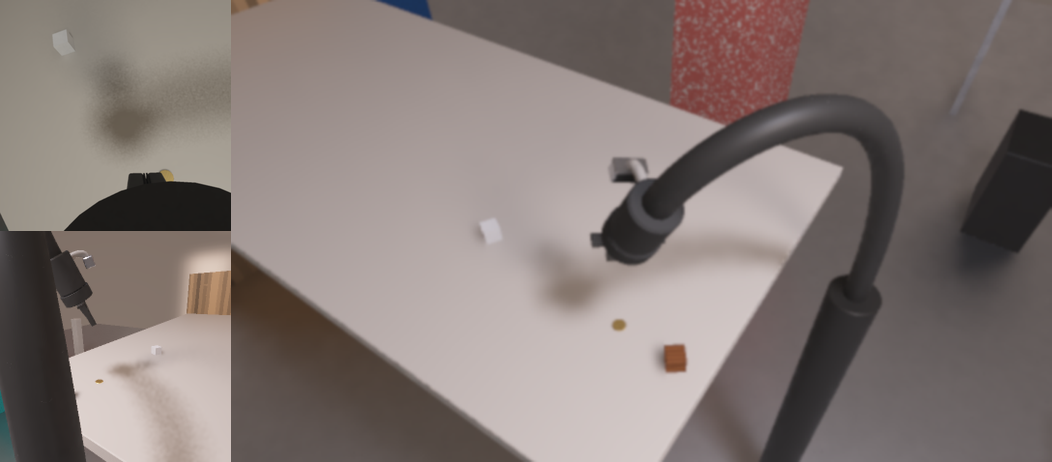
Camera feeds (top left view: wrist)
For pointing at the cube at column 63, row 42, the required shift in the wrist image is up.
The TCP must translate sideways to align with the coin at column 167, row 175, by 48 millimetres right.
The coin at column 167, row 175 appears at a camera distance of 293 millimetres.
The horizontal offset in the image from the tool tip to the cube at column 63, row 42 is 134 millimetres left.
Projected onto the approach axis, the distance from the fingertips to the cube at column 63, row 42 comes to 270 millimetres.
